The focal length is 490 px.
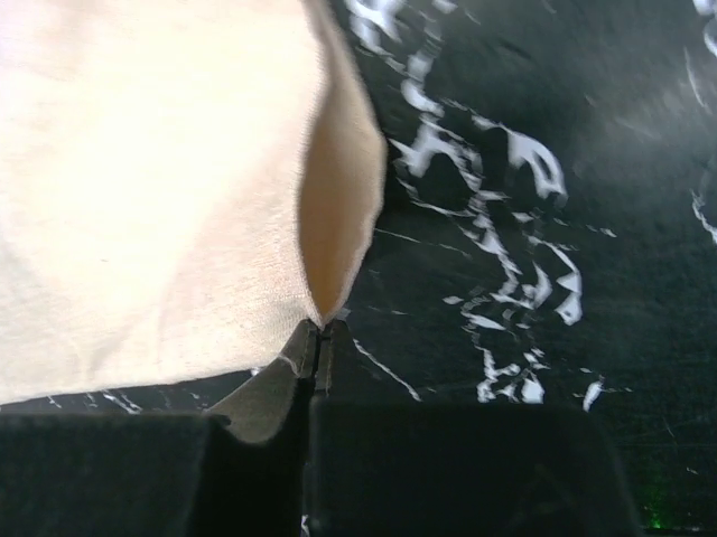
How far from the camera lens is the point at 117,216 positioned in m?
0.24

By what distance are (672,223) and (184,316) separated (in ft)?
0.73

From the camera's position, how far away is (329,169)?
186mm

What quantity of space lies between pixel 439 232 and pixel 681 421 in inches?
4.96

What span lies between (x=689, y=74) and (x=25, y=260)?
325mm

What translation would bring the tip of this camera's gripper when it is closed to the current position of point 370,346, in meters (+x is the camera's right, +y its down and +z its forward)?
(0.017, 0.018, 0.080)

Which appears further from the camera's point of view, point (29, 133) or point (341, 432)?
point (29, 133)

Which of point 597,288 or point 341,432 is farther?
point 597,288

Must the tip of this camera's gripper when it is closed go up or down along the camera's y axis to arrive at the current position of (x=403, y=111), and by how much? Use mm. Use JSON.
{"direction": "up", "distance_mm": 73}

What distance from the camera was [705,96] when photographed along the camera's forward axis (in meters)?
0.14

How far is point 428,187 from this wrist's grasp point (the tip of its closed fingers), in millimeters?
68

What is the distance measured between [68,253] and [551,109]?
0.25 metres

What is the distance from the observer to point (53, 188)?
9.44 inches

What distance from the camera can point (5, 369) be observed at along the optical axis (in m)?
0.36

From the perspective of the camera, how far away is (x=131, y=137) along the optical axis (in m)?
0.21

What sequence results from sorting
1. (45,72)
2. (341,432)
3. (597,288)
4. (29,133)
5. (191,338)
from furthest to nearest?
1. (191,338)
2. (29,133)
3. (45,72)
4. (597,288)
5. (341,432)

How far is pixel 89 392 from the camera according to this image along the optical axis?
33.7 centimetres

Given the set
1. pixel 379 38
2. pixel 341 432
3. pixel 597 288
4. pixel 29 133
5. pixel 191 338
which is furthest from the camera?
pixel 191 338

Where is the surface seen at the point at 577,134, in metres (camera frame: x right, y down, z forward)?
(0.069, -0.042, 0.154)

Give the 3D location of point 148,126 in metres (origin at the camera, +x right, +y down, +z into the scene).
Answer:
(-0.088, -0.060, 0.202)

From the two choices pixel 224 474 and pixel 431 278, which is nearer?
pixel 224 474

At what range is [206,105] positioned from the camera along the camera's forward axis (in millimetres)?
188

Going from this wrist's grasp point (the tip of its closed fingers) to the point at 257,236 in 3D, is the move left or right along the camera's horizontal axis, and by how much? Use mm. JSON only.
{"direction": "left", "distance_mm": 34}

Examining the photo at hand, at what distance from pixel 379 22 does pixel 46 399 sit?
0.36 metres

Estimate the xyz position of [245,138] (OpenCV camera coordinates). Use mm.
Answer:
(-44, -51, 190)

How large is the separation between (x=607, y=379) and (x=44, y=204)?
281 mm

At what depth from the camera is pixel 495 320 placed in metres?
0.20
